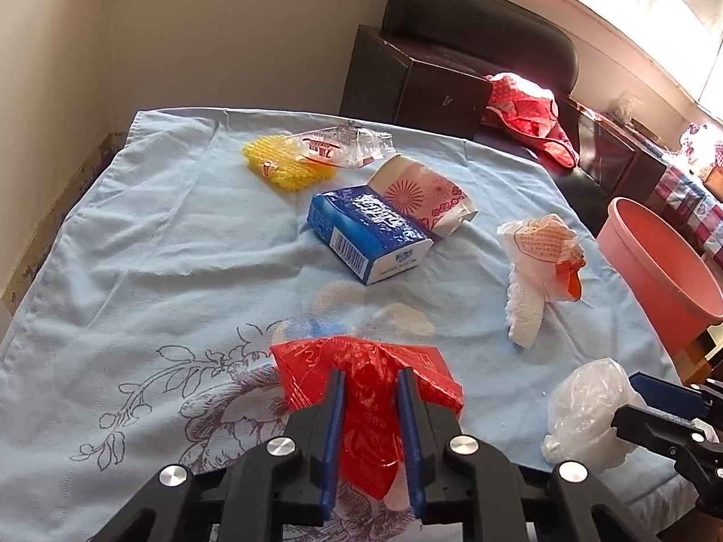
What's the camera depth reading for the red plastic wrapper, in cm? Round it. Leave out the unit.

12

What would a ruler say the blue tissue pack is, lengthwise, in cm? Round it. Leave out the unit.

8

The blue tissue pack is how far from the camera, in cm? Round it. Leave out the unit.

22

